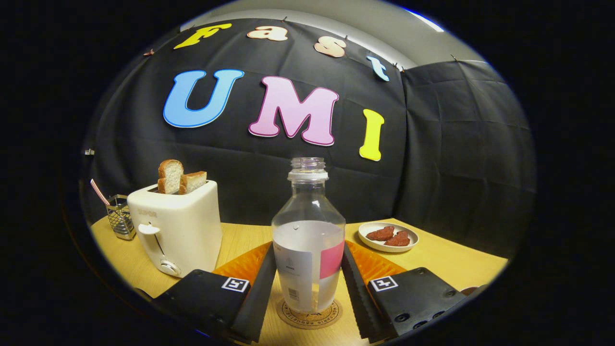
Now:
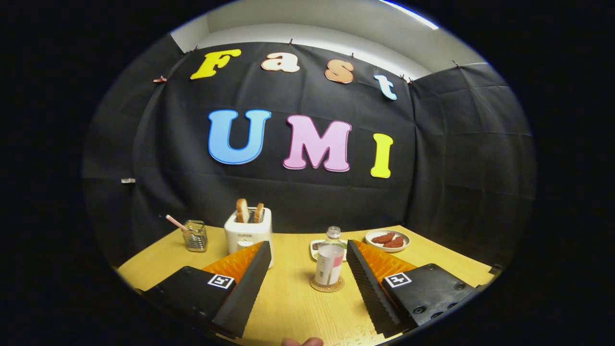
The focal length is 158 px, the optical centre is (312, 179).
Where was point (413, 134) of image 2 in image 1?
[405, 119]
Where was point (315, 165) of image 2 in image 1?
[291, 134]
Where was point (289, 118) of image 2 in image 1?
[265, 78]
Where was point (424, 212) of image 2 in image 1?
[416, 205]
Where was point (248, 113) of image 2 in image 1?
[217, 73]
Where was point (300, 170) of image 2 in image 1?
[270, 138]
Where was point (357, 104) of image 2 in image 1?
[346, 77]
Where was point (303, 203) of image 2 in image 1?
[272, 184]
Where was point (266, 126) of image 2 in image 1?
[235, 85]
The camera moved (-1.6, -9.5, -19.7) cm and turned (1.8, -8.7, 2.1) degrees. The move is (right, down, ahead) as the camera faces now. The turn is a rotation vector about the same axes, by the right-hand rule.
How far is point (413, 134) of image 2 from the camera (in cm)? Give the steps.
Same point in image 1: (405, 119)
Lens distortion: too large to triangulate
Estimated depth ≈ 105.3 cm
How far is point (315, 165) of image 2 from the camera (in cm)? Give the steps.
Same point in image 1: (291, 134)
Lens distortion: too large to triangulate
Estimated depth ≈ 78.1 cm
